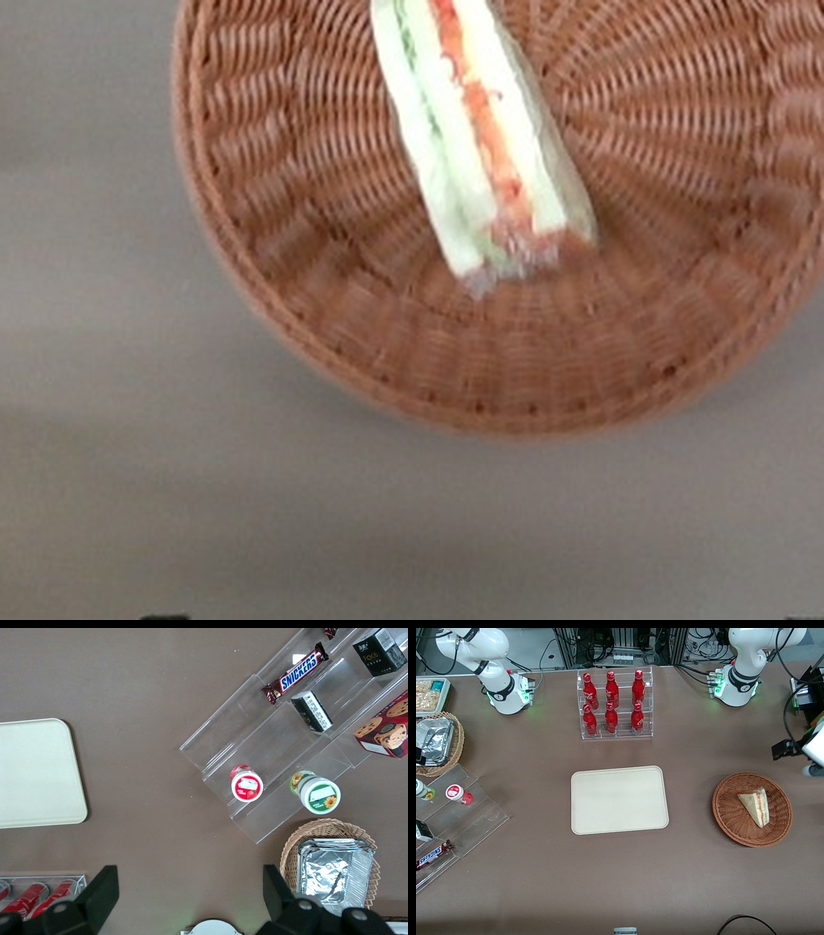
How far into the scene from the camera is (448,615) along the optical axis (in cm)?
55.7

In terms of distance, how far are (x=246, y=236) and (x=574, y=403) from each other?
0.166m

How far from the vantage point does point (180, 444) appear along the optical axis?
550 millimetres

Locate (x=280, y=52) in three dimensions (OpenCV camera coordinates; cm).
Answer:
(-5.8, -11.6, 46.3)

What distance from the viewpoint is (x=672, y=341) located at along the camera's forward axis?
1.481 feet

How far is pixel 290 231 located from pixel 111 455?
17.3 cm

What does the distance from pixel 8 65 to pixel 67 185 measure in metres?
0.060

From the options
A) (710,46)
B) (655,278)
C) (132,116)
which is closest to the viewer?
(710,46)

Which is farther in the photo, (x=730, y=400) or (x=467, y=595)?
(x=467, y=595)

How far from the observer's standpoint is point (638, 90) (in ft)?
1.449

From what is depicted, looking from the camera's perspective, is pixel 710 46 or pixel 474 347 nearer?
pixel 710 46

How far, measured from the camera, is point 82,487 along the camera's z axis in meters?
0.567

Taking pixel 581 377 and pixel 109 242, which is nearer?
pixel 581 377

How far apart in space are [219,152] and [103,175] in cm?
8.8

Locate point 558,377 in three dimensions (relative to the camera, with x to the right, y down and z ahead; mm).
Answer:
(70, 32, 468)

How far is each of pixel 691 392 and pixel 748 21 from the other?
0.558 feet

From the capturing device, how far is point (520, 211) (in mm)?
358

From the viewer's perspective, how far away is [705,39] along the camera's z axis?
0.433 m

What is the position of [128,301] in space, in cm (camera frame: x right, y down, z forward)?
(-14.0, -0.4, 52.9)

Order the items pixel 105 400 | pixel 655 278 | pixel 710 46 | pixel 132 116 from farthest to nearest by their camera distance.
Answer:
pixel 105 400
pixel 132 116
pixel 655 278
pixel 710 46

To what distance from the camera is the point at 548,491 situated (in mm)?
524

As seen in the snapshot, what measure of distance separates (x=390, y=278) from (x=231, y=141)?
0.097 m

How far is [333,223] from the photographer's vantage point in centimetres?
48.8
